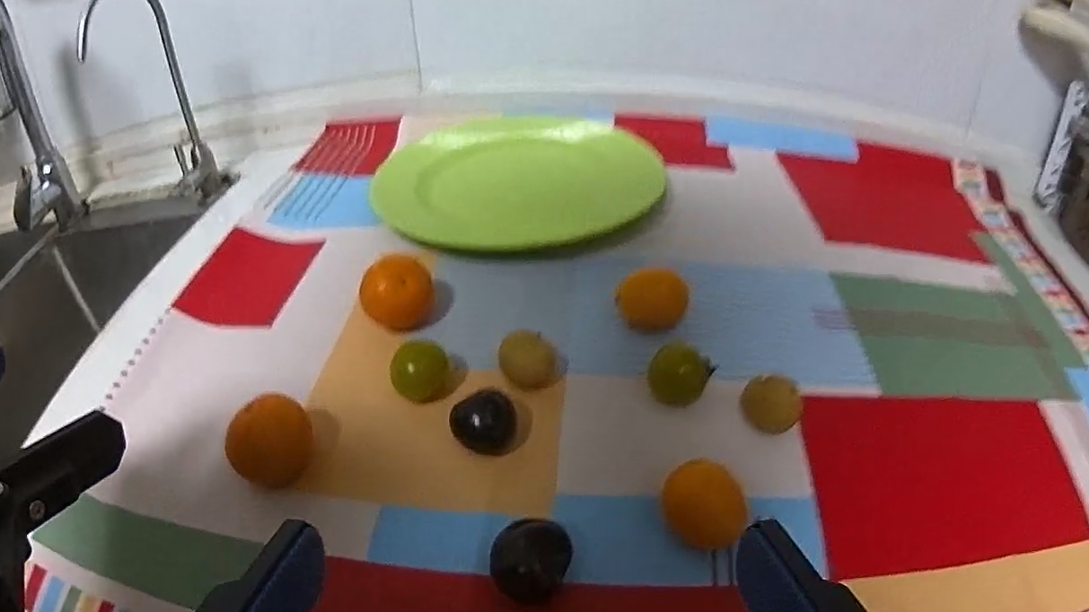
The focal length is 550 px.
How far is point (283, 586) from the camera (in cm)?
8.7
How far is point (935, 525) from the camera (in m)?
0.19
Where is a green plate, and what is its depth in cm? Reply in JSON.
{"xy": [517, 184], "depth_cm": 40.4}
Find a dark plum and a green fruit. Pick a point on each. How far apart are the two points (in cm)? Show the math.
Dark plum: pixel (531, 560), depth ≈ 17.8 cm
Green fruit: pixel (420, 371), depth ≈ 24.7 cm
Gap in the image plane ≈ 8.1 cm
Depth gap = 24.7 − 17.8 = 6.9 cm
Straight-line distance = √(gap in the image plane² + depth gap²) = √(8.1² + 6.9²) = 10.6 cm
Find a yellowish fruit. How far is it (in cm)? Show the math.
Pixel: (527, 359)
Opposite edges: (497, 359), (560, 359)
Size in the image = 560 − 497 = 63 px
Actual size ≈ 2.9 cm
Distance from the camera = focal length × actual size ÷ size in the image = 550 × 2.9 ÷ 63 = 25.3 cm
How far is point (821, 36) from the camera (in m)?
0.40
